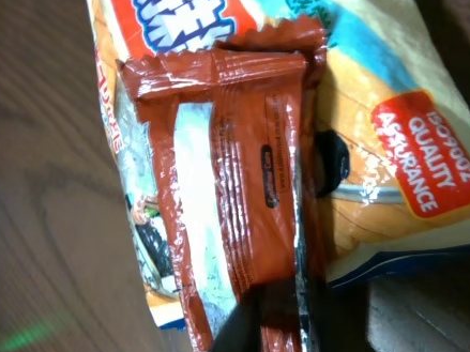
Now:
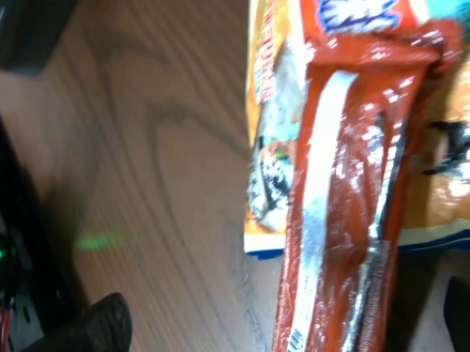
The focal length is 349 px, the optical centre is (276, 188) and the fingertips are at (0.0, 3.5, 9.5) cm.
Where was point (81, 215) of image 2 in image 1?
out of view
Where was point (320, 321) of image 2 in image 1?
out of view
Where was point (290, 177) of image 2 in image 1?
[163, 236]
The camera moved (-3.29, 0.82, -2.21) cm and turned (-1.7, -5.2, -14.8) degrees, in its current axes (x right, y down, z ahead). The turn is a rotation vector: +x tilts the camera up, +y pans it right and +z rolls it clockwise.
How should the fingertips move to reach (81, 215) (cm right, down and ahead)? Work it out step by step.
Match in image 1: out of view, so can't triangulate
Depth: about 27.9 cm
Right of the camera = (x - centre x) * depth / focal length = (81 - 276) * 27.9 / 349 = -15.6 cm
Down from the camera = (y - centre y) * depth / focal length = (215 - 188) * 27.9 / 349 = 2.2 cm
From the fingertips = (right, down, depth) - fingertips = (-15.6, 2.2, 27.9) - (0.0, 3.5, 9.5) = (-15.6, -1.3, 18.4) cm
Between the fingers? no
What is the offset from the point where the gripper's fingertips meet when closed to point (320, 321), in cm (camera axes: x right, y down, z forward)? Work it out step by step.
Match in image 1: out of view, so can't triangulate
Depth: about 11.4 cm
Right of the camera = (x - centre x) * depth / focal length = (320 - 276) * 11.4 / 349 = 1.4 cm
Down from the camera = (y - centre y) * depth / focal length = (321 - 188) * 11.4 / 349 = 4.3 cm
From the fingertips = (right, down, depth) - fingertips = (1.4, 4.3, 11.4) - (0.0, 3.5, 9.5) = (1.4, 0.8, 1.9) cm
Between the fingers? maybe
